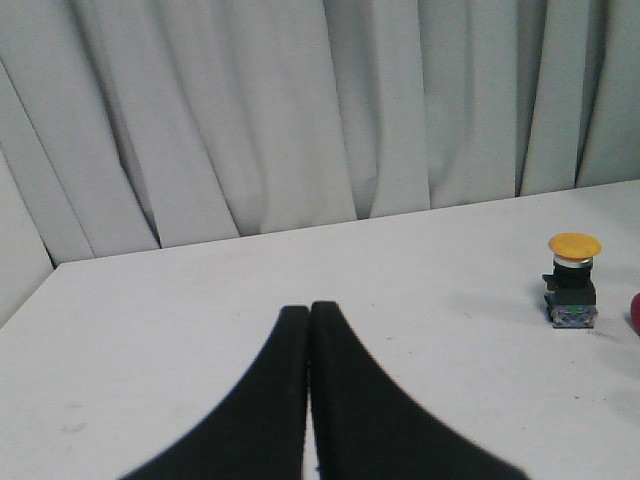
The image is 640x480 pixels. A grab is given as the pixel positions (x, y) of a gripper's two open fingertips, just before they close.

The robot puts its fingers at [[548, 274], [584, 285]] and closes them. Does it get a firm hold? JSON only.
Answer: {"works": false, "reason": "too_narrow"}

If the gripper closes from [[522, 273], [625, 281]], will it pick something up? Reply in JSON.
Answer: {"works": true}

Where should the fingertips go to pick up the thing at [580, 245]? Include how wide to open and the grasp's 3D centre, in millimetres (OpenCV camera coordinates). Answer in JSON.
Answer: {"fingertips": [[532, 270], [612, 279]], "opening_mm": 60, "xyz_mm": [210, 48, 413]}

